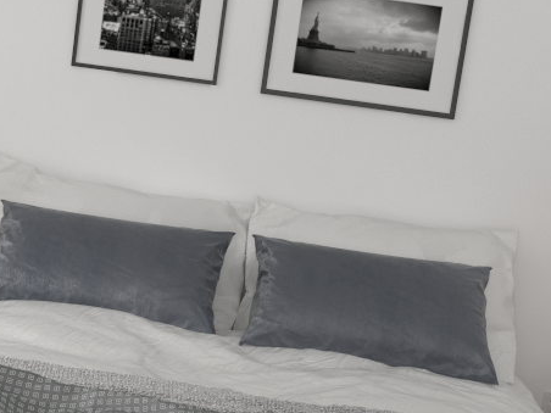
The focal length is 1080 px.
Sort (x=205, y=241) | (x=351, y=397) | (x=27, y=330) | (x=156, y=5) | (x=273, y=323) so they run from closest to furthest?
(x=351, y=397) → (x=27, y=330) → (x=273, y=323) → (x=205, y=241) → (x=156, y=5)

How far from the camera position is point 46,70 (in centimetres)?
404

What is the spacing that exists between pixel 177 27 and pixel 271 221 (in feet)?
2.63

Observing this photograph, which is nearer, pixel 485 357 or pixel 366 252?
pixel 485 357

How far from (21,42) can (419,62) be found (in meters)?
1.48

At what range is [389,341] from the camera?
3.42 meters

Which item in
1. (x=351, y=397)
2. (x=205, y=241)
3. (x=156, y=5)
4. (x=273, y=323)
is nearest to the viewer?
(x=351, y=397)

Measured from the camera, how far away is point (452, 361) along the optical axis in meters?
3.43

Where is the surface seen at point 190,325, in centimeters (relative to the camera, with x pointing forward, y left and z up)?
(341, 27, -38)

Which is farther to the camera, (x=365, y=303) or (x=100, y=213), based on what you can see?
(x=100, y=213)

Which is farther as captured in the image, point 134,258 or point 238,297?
point 238,297

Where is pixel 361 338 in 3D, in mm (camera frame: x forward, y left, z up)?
(3417, -271, -417)

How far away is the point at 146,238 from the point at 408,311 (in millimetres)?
890

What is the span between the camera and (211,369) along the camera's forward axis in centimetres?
315

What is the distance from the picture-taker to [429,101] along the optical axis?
4.05 meters

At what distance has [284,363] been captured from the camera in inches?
130

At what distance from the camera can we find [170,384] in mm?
2698

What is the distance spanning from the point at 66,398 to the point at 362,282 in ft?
4.40

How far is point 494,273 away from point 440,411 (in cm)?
107

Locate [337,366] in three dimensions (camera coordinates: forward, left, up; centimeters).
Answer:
(336, -19, -50)

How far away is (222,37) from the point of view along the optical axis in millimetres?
4022

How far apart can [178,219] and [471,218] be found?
1.11 meters

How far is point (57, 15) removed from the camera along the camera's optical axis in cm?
402
